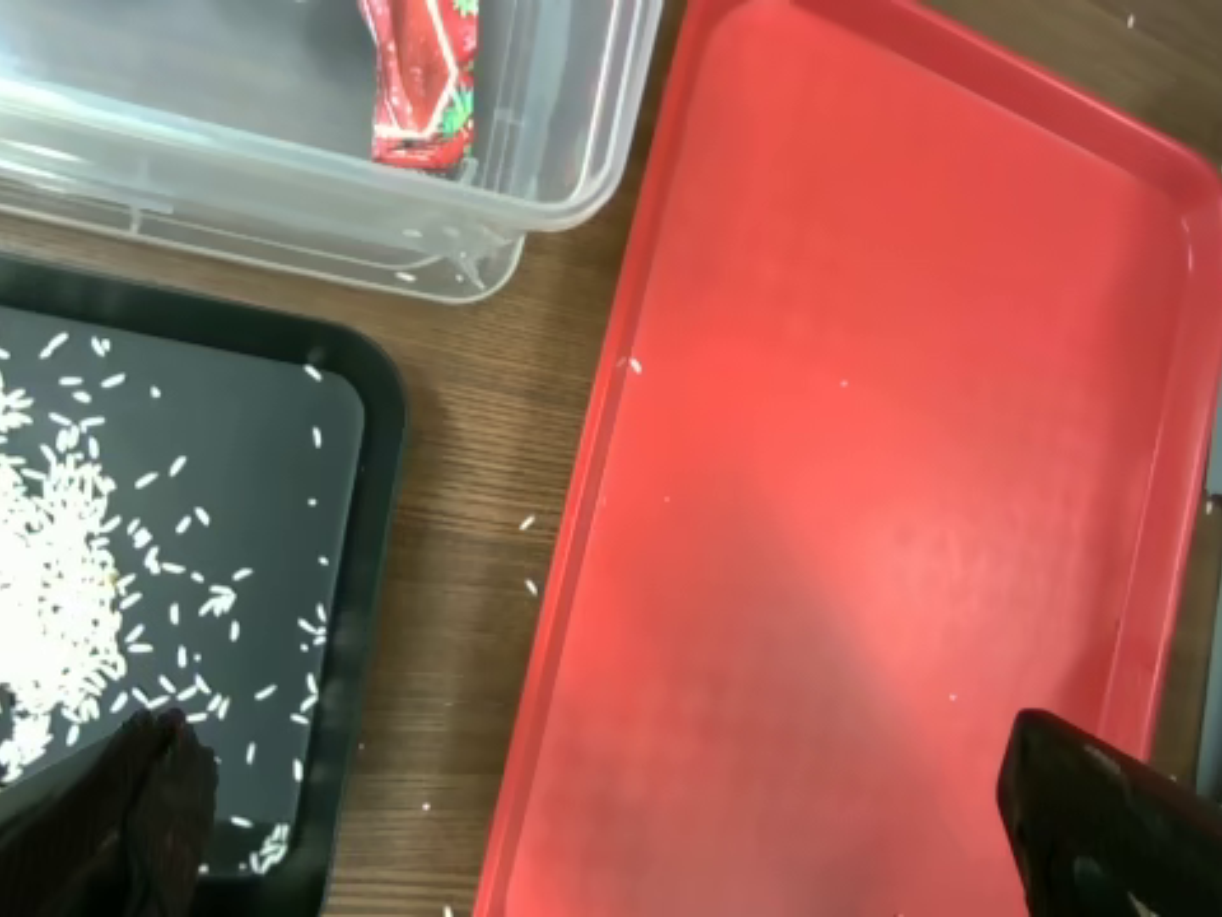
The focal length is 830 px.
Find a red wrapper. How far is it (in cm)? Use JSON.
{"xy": [421, 80], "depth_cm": 25.7}
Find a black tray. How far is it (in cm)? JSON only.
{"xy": [365, 513], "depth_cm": 26.8}
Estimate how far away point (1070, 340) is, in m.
0.372
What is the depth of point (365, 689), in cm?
26.6
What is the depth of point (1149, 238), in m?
0.388
